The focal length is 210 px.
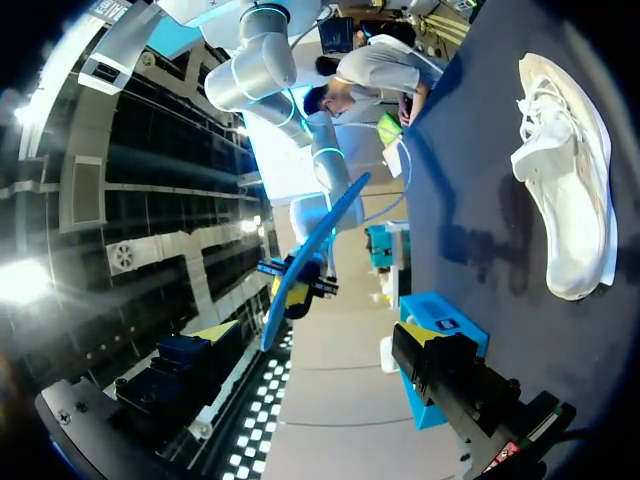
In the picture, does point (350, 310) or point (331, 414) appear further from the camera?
point (350, 310)

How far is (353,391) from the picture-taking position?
1.872 meters

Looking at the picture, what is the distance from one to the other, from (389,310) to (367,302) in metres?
0.382

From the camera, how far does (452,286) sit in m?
0.538

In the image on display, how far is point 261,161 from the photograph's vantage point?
1.874 metres

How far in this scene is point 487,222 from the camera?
1.126 feet

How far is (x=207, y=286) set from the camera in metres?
4.853

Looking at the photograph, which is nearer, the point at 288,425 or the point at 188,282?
the point at 288,425

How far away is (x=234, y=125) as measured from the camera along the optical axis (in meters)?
5.577

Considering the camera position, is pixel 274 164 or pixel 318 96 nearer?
pixel 318 96

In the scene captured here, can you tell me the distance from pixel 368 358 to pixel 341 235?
1539 mm

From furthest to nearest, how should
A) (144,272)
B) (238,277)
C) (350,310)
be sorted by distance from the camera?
(238,277) → (144,272) → (350,310)

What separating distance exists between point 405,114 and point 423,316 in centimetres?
107.8

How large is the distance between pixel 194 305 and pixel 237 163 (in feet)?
14.196

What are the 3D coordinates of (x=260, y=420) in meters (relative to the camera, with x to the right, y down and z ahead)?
(-1.512, 4.602, 3.967)

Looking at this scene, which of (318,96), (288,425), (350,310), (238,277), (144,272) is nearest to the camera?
(318,96)

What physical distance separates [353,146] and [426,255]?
159.7 centimetres

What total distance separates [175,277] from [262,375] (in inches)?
147.23

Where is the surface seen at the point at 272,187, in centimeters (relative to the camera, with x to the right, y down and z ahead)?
(-46.9, -58.9, 208.3)

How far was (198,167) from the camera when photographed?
14.913ft

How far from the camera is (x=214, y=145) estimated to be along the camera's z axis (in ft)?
16.298

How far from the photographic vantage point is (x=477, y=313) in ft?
1.275

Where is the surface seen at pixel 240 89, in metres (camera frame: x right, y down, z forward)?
(-0.149, -0.298, 0.305)
